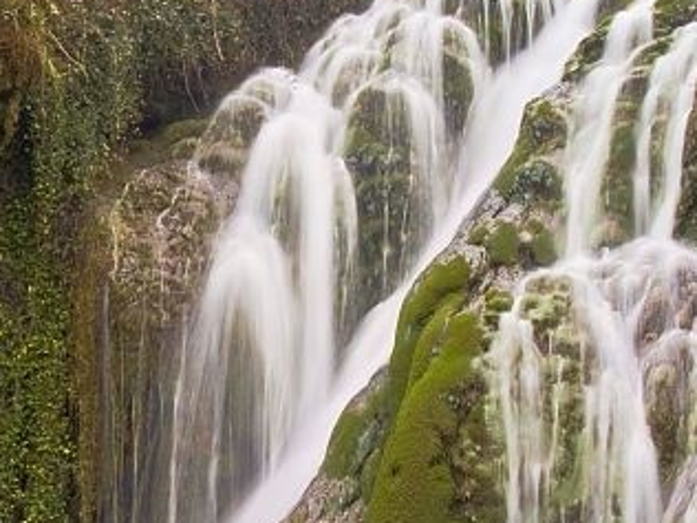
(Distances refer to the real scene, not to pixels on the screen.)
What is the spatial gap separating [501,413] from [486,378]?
0.67ft

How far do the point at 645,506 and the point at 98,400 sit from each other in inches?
153

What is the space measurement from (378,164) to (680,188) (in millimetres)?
2525

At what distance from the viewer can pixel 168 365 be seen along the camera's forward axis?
843 cm

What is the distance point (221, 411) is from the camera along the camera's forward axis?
828 cm

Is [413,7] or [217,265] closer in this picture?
[217,265]

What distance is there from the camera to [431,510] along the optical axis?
617cm

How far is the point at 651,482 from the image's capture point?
19.9ft

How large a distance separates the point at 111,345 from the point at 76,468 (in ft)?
2.78

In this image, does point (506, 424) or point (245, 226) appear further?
point (245, 226)

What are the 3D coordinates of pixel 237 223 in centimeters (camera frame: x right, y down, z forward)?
(-80, -27, 913)

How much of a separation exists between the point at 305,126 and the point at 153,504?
318 centimetres

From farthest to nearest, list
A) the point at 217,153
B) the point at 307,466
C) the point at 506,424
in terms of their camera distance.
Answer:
1. the point at 217,153
2. the point at 307,466
3. the point at 506,424

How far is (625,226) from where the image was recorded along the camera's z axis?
24.6 feet

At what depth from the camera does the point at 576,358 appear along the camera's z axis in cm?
651

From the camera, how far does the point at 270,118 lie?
997cm

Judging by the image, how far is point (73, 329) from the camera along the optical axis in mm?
8507

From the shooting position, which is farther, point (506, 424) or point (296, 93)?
point (296, 93)

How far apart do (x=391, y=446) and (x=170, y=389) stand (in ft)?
7.74

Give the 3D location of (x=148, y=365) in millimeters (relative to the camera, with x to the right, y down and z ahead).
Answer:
(-1322, 687, 8415)

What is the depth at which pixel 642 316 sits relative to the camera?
6.69 meters

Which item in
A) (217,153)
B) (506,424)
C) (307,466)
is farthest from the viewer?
(217,153)

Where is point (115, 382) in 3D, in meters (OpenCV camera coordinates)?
(-1.54, 0.81, 8.42)
